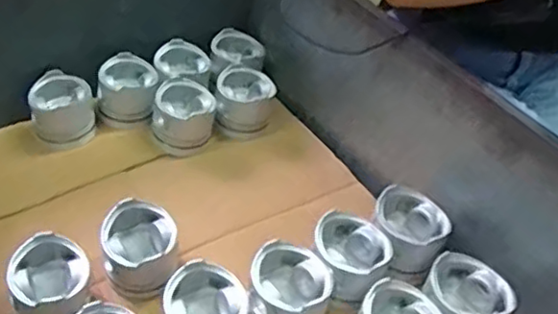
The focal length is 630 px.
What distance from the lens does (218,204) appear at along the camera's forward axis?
39.50 inches

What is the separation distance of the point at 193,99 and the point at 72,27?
237 millimetres

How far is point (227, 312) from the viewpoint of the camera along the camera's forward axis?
80.9 centimetres

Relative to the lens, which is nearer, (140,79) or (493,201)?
(493,201)

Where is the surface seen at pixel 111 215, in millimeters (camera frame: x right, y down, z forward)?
(-230, 81, 856)

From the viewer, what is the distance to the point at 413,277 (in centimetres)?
94.3

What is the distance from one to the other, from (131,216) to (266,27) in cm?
52.1

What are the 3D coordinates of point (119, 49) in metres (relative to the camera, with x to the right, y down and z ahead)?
(-0.277, -0.187, 1.067)

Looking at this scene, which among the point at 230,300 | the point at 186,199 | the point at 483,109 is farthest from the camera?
the point at 186,199

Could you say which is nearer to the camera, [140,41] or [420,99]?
[420,99]

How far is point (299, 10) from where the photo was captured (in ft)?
3.525

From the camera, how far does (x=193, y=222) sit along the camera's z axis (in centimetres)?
97.2

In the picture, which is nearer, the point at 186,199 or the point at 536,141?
the point at 536,141

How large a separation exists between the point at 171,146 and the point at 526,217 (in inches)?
21.34

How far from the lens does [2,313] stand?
0.811 metres

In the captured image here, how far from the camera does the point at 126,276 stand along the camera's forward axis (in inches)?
34.12

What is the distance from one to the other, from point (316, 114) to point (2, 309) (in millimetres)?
643

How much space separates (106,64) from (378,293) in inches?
22.72

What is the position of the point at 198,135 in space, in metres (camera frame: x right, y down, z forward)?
(-0.136, -0.035, 1.055)

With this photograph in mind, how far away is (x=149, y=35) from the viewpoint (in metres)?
1.095

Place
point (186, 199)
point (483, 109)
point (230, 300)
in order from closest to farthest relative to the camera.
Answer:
point (230, 300), point (483, 109), point (186, 199)

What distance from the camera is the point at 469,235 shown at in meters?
0.964

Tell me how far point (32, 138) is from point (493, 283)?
2.363 feet
